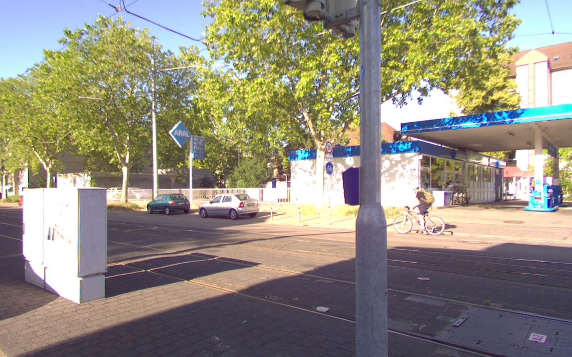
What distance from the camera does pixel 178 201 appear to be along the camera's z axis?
1005 inches

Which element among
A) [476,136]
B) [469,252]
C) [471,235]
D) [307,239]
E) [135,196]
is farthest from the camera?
[135,196]

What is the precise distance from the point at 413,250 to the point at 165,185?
47.5m

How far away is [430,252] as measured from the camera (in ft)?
28.1

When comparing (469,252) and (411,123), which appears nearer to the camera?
(469,252)

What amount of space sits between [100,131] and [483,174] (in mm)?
35310

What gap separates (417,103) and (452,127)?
102 inches

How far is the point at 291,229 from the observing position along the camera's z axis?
14965 mm

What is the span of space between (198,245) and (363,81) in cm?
836

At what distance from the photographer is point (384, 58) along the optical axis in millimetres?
1963

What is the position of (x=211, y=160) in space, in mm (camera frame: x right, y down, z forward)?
(-12002, -2809, 61622)

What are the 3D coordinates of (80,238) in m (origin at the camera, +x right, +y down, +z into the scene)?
(-2.49, 0.70, 4.55)

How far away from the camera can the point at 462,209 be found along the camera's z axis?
2301cm

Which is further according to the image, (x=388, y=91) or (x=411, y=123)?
(x=411, y=123)

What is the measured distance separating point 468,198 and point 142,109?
2911cm

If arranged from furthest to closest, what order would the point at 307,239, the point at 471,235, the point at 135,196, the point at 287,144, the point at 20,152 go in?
the point at 287,144, the point at 20,152, the point at 135,196, the point at 471,235, the point at 307,239

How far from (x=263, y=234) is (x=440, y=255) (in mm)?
5490

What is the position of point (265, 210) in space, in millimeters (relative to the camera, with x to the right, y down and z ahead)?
(-1391, 2052, 25231)

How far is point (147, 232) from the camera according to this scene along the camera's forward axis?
12738 millimetres

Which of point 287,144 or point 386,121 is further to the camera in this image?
point 287,144

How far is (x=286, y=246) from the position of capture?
9.27 meters

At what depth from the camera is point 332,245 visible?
958cm

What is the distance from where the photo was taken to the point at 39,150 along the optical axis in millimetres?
40419
